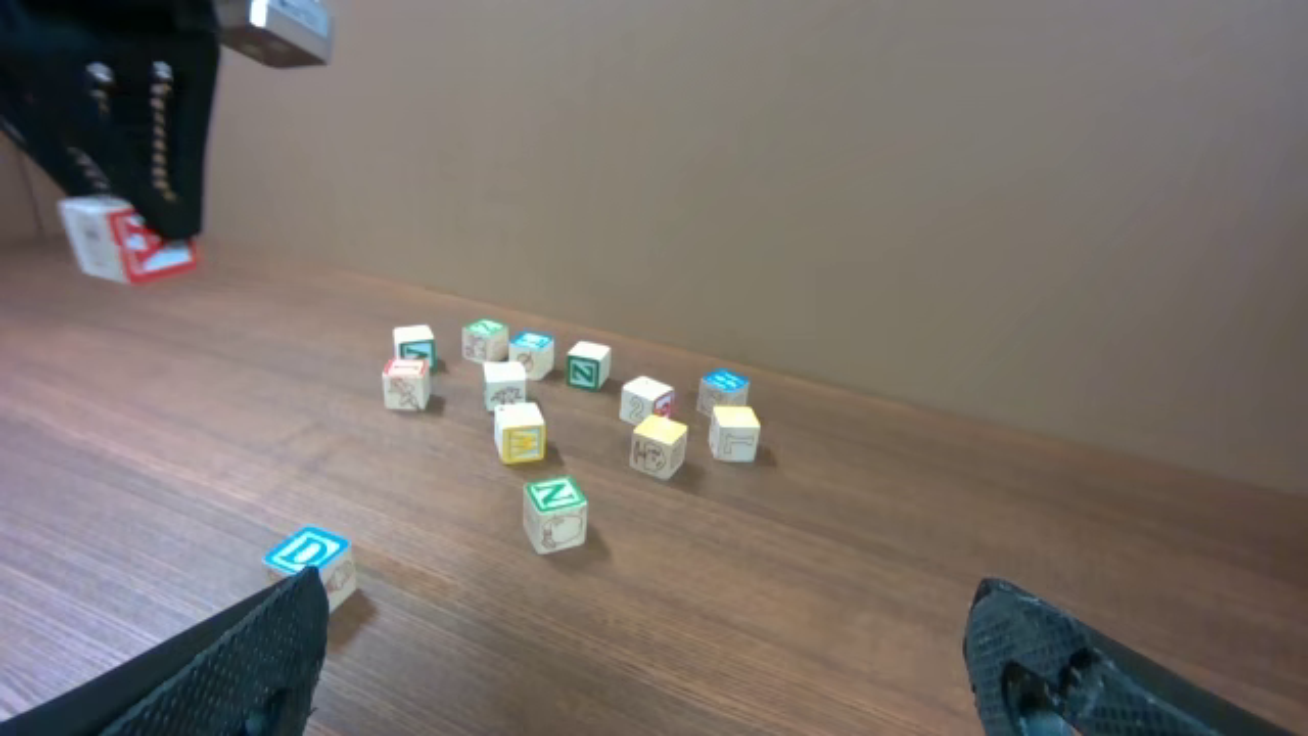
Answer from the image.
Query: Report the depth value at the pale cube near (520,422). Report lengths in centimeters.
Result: 45.2 cm
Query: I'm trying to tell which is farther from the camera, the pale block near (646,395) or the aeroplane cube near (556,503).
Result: the pale block
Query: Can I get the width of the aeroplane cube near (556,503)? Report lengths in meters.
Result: 0.035 m
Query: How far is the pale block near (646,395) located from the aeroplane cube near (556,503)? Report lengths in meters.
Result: 0.156 m
